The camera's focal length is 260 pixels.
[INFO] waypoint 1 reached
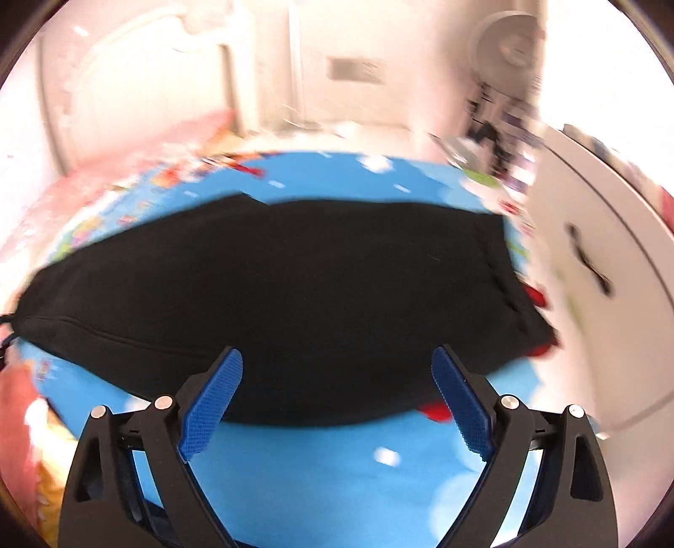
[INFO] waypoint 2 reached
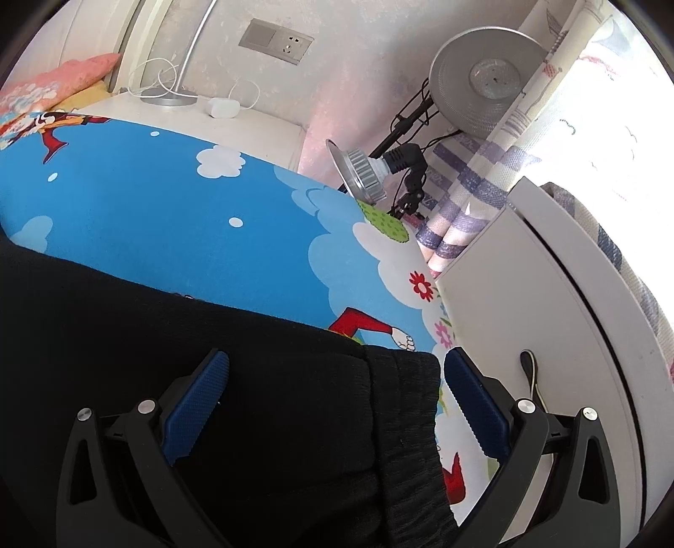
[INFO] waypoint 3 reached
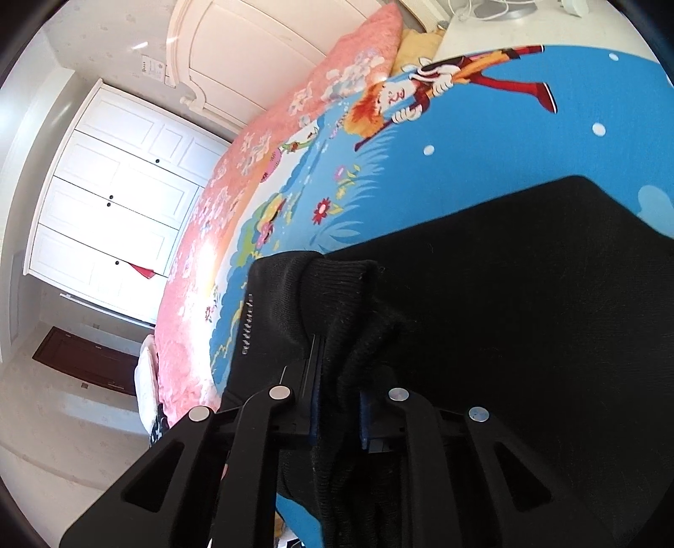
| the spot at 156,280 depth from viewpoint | 178 cm |
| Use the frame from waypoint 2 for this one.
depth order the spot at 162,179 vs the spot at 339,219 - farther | the spot at 339,219 |
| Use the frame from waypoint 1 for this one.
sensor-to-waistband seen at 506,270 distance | 24 cm |
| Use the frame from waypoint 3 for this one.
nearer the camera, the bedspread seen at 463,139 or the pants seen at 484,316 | the pants |
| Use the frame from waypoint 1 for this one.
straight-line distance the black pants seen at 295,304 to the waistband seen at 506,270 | 23 cm |
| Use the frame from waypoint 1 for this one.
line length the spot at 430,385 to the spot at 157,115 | 129 cm |
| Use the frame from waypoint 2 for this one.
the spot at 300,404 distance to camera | 10 cm |
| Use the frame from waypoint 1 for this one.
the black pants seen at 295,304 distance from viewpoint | 23 cm |
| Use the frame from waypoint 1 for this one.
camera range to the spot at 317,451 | 16 cm |
